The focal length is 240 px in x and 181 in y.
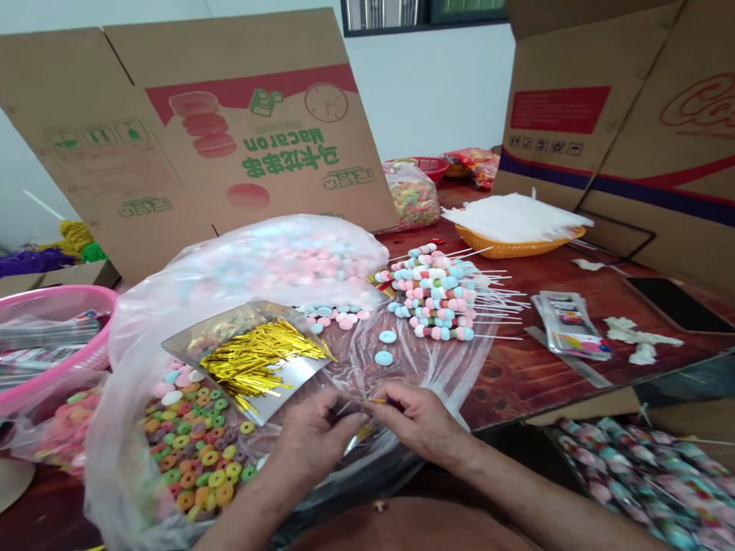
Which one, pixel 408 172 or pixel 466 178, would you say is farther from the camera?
pixel 466 178

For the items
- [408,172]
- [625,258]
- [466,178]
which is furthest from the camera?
[466,178]

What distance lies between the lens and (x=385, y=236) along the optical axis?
0.742 m

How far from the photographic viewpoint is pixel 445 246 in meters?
0.690

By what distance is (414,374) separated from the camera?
370 mm

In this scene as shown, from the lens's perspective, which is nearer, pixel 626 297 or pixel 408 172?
pixel 626 297

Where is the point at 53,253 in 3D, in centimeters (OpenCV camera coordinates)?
(-222.4, -21.1, 155.1)

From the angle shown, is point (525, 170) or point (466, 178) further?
point (466, 178)

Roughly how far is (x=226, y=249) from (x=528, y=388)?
0.595 meters

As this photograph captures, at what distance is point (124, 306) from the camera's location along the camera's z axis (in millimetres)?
341

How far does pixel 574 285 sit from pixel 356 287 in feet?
1.447

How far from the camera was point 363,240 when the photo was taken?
515mm

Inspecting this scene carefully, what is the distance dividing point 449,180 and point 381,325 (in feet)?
3.377

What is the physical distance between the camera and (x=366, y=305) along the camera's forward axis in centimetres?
47.3

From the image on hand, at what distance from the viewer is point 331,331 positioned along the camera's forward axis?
444 millimetres

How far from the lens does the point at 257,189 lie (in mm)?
581

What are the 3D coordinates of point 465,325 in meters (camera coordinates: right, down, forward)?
(0.166, 0.114, 0.430)

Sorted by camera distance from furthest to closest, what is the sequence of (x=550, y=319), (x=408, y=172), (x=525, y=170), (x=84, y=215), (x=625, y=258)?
1. (x=408, y=172)
2. (x=525, y=170)
3. (x=625, y=258)
4. (x=84, y=215)
5. (x=550, y=319)

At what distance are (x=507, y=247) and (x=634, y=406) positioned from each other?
0.599 metres

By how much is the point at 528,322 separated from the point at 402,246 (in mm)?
362

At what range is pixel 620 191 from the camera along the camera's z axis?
539 mm

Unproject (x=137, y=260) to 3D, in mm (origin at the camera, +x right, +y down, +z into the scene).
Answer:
(-567, -48, 557)

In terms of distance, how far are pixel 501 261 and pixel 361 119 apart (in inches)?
22.46
